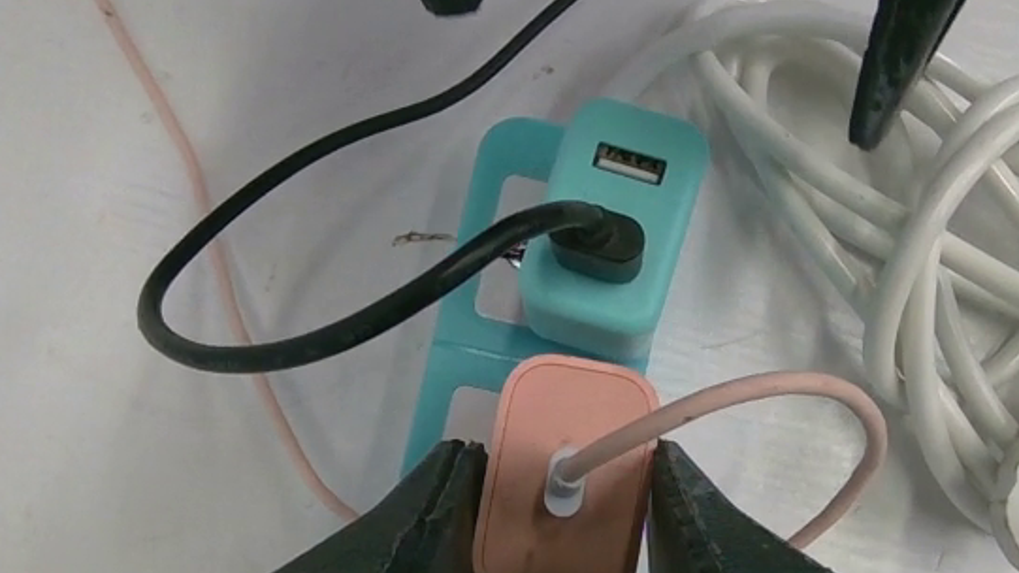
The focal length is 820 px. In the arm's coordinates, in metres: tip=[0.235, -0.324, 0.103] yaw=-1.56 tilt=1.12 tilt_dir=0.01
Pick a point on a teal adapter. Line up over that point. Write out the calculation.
Teal adapter: pixel (673, 196)
Going straight down, the gripper lands at: (559, 449)
Offset right in the picture: about 0.020 m
Offset up in the picture: about 0.043 m
Picture right, in the arm's axes = (cos(yaw), sin(yaw)) = (cos(-1.56), sin(-1.56)) = (0.011, -1.000)
Picture up, in the arm's axes = (-sin(yaw), cos(yaw)) = (1.000, 0.011)
Move = offset right * picture right + offset up * picture up = 0.020 * (0.011, -1.000) + 0.043 * (1.000, 0.011) = (0.043, -0.020) m
New position = tip + move = (0.235, -0.324) + (0.043, -0.020) = (0.278, -0.344) m
Length of the move = sqrt(0.043^2 + (-0.020)^2) = 0.047 m
Lined up before the move (within 0.02 m)? 0.047 >= 0.02, so no
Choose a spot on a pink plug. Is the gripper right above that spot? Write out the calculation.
Pink plug: pixel (566, 489)
Going straight down, the gripper lands at: (559, 449)
Offset right in the picture: about 0.001 m
Offset up in the picture: about -0.009 m
Picture right, in the arm's axes = (cos(yaw), sin(yaw)) = (cos(-1.56), sin(-1.56)) = (0.011, -1.000)
Picture up, in the arm's axes = (-sin(yaw), cos(yaw)) = (1.000, 0.011)
Move = offset right * picture right + offset up * picture up = 0.001 * (0.011, -1.000) + (-0.009) * (1.000, 0.011) = (-0.009, -0.001) m
New position = tip + move = (0.235, -0.324) + (-0.009, -0.001) = (0.226, -0.325) m
Length of the move = sqrt((-0.009)^2 + (-0.001)^2) = 0.009 m
Lined up (within 0.02 m)? 0.009 < 0.02, so yes
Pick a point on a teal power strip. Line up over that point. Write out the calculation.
Teal power strip: pixel (447, 330)
Going straight down, the gripper lands at: (559, 449)
Offset right in the picture: about -0.027 m
Offset up in the picture: about 0.031 m
Picture right, in the arm's axes = (cos(yaw), sin(yaw)) = (cos(-1.56), sin(-1.56)) = (0.011, -1.000)
Picture up, in the arm's axes = (-sin(yaw), cos(yaw)) = (1.000, 0.011)
Move = offset right * picture right + offset up * picture up = -0.027 * (0.011, -1.000) + 0.031 * (1.000, 0.011) = (0.031, 0.027) m
New position = tip + move = (0.235, -0.324) + (0.031, 0.027) = (0.266, -0.297) m
Length of the move = sqrt(0.031^2 + 0.027^2) = 0.041 m
Lined up before the move (within 0.02 m)? 0.041 >= 0.02, so no
